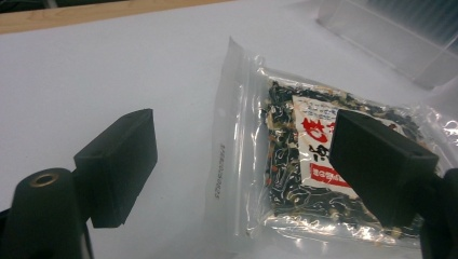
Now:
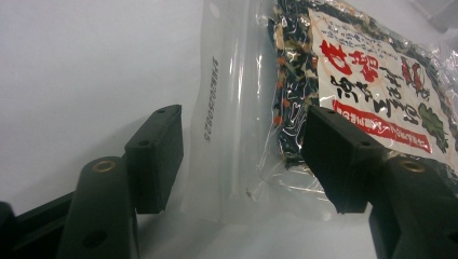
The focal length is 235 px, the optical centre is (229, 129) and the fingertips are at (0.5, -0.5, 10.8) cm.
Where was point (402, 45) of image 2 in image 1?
[380, 110]
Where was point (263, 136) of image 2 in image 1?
[257, 193]
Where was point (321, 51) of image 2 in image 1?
[302, 126]
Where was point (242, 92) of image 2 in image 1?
[242, 165]
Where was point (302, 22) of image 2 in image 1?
[287, 107]
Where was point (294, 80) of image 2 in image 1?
[281, 151]
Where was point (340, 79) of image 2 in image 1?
[317, 146]
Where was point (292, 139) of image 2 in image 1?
[279, 194]
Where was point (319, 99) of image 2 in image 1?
[299, 163]
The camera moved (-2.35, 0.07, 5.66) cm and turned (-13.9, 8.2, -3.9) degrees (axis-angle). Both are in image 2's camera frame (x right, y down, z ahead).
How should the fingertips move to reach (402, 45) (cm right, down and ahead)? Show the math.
Same point in image 1: (380, 110)
Lens distortion: small
Without the rotation = (380, 110) rotated by (13.9, -8.2, 3.9) degrees = (344, 63)
Parallax in x = 344 - 402 = -58 px
Pixels from centre = 344 - 229 = 115 px
Depth = (focal length · move right - pixels from centre · move ahead) / parallax = (235 · (-2.35) - 115 · 5.66) / (-58) = (-552.25 - 650.9) / (-58) = -1203.15 / (-58) = 20.7 cm
Right of the camera ≈ 15.4 cm
Down from the camera ≈ -7.5 cm
Offset = (right, down, depth) - fingertips = (15.4, -7.5, 20.7) - (0.5, -0.5, 10.8) = (14.9, -7.0, 9.9) cm
Would the fingertips close on that exact spot? no
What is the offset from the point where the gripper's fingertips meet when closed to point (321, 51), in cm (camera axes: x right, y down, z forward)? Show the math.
Same point in image 1: (302, 126)
Lens distortion: small
Without the rotation = (302, 126) rotated by (13.9, -8.2, 3.9) degrees = (270, 73)
Parallax in x = 270 - 321 = -51 px
Pixels from centre = 270 - 229 = 41 px
Depth = (focal length · move right - pixels from centre · move ahead) / parallax = (235 · (-2.35) - 41 · 5.66) / (-51) = (-552.25 - 232.06) / (-51) = -784.31 / (-51) = 15.4 cm
Right of the camera = (x - centre x) · depth / focal length = (321 - 229) · 15.4 / 235 = 6.0 cm
Down from the camera = (y - centre y) · depth / focal length = (51 - 129) · 15.4 / 235 = -5.1 cm
Offset = (right, down, depth) - fingertips = (6.0, -5.1, 15.4) - (0.5, -0.5, 10.8) = (5.5, -4.6, 4.6) cm
Would the fingertips close on that exact spot? no
